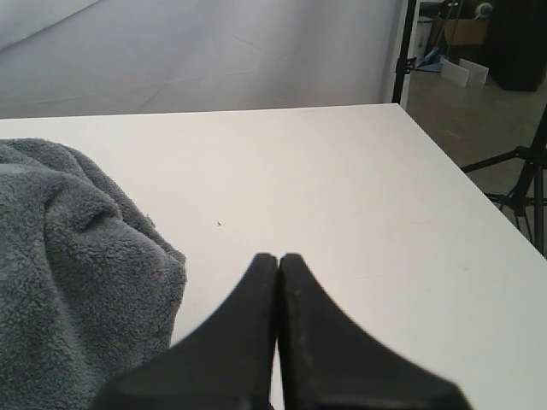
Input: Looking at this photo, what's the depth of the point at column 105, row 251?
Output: About 262 mm
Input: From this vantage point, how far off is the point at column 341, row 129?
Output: About 640 mm
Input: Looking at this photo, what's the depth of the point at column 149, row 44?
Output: About 1106 mm
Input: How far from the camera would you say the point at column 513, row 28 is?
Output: About 3170 mm
